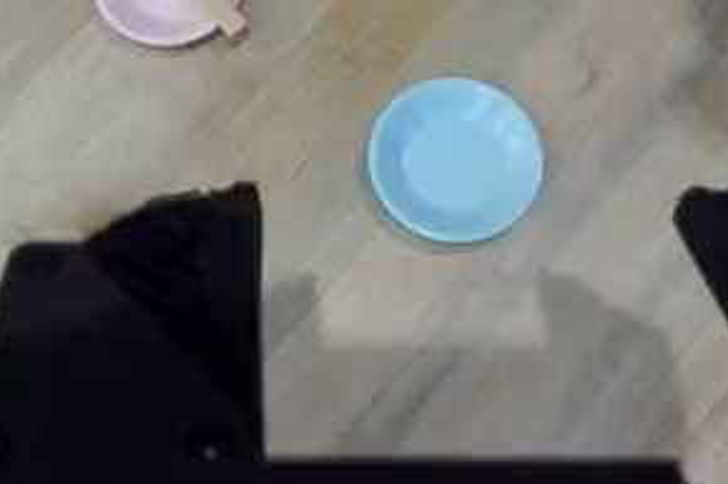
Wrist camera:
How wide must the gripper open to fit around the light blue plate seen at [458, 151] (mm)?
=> 80mm
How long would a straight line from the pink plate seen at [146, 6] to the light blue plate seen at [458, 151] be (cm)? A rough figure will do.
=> 17cm
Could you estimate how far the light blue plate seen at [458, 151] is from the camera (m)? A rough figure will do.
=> 0.43m
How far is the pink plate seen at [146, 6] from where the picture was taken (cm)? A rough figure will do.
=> 47cm
